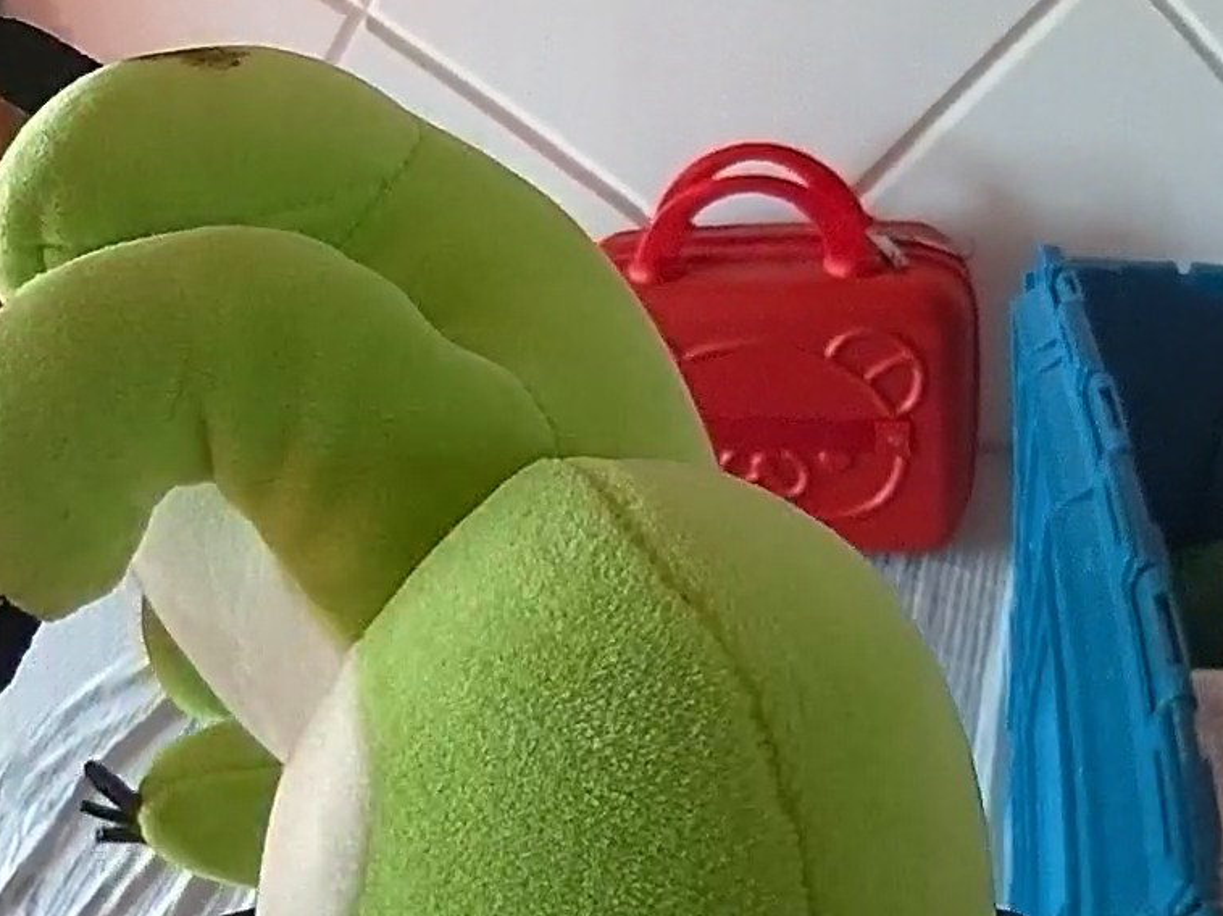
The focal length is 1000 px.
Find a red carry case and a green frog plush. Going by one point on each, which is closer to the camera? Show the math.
Red carry case: pixel (838, 395), depth ≈ 65.0 cm
Green frog plush: pixel (580, 782), depth ≈ 7.2 cm
Depths: 7.2 < 65.0
Closer: green frog plush
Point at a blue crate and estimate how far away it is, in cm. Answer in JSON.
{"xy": [1112, 718], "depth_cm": 25.8}
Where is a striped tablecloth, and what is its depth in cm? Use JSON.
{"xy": [31, 911], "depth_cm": 61.2}
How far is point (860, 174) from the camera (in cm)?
71.7
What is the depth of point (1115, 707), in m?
0.259
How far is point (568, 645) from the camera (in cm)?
7.5
